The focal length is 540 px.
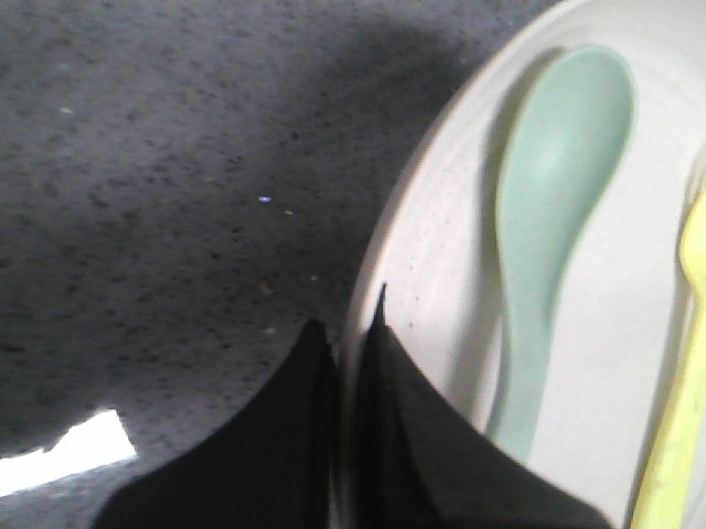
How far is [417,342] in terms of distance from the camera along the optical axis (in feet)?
0.49

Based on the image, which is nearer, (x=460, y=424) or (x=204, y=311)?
(x=460, y=424)

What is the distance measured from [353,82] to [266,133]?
4.9cm

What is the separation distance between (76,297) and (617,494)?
0.20 meters

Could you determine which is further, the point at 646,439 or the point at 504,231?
the point at 646,439

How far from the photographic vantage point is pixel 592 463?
18.8 centimetres

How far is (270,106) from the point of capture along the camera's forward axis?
214mm

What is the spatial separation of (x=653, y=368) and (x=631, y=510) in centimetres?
5.3

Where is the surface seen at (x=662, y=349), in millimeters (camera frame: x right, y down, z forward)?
(115, 41, 204)

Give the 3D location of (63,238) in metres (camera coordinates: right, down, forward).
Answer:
(-0.089, 0.000, 0.167)

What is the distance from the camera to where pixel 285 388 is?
90 millimetres

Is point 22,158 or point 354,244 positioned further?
point 354,244

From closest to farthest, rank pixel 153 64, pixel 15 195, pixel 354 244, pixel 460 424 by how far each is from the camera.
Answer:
pixel 460 424, pixel 15 195, pixel 153 64, pixel 354 244

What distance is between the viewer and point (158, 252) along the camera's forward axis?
0.18 m

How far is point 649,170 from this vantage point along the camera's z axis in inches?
7.55

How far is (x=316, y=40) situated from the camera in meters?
0.23

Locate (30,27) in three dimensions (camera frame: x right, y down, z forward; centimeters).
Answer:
(-9.9, -6.6, 16.7)

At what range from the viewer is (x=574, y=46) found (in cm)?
16.2

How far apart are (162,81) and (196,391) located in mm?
108

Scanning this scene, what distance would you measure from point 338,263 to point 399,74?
94mm

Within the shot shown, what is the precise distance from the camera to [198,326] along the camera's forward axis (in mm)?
188

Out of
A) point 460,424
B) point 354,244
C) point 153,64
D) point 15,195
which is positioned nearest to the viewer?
point 460,424

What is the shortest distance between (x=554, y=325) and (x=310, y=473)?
0.13 m
